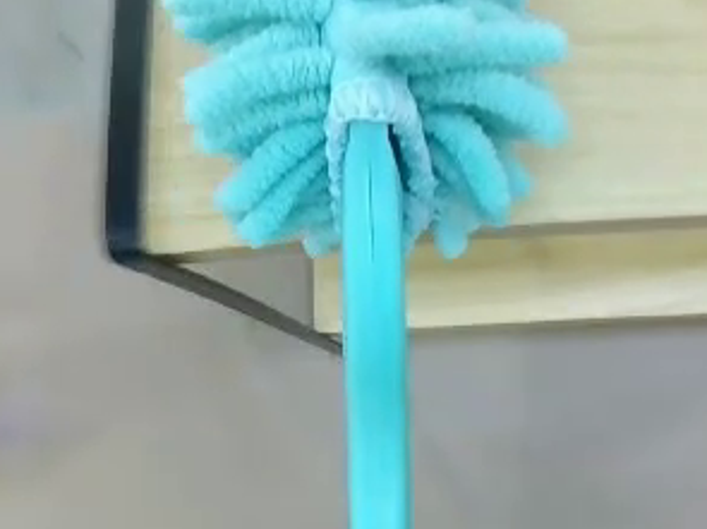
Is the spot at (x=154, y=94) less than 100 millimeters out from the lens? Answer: No
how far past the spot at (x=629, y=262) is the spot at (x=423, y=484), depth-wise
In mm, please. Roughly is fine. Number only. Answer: 157
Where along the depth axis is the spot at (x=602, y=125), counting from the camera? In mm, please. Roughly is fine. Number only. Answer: 210
